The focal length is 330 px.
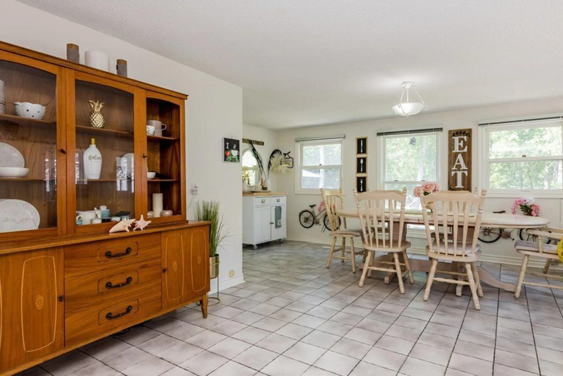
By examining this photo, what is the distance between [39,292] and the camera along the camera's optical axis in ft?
5.89

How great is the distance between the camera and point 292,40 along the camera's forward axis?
2687 millimetres

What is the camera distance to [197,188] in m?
3.35

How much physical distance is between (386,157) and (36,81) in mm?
5131

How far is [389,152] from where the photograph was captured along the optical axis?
5869 mm

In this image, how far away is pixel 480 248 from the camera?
334 cm

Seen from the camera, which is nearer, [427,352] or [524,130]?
[427,352]

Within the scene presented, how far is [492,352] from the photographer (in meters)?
2.23

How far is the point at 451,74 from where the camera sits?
349cm

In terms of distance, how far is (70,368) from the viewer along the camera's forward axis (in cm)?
206

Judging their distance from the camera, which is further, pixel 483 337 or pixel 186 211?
pixel 186 211

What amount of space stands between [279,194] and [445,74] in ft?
12.1

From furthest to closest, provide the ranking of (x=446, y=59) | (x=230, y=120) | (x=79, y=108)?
(x=230, y=120), (x=446, y=59), (x=79, y=108)

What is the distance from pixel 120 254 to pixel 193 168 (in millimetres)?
1311

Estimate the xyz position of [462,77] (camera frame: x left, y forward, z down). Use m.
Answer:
(-1.96, 3.61, -1.19)

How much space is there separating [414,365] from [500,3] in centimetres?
235

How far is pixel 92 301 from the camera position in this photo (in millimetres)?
2040

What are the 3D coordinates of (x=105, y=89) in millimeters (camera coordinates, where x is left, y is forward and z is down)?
(1231, 2335, -684)

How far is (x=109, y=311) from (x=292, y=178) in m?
5.11

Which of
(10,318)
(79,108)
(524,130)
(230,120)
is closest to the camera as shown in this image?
(10,318)

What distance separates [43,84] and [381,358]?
8.90 ft

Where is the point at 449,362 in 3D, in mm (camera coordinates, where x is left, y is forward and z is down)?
(-1076, 2101, 1114)

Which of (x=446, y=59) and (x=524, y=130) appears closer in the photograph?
(x=446, y=59)
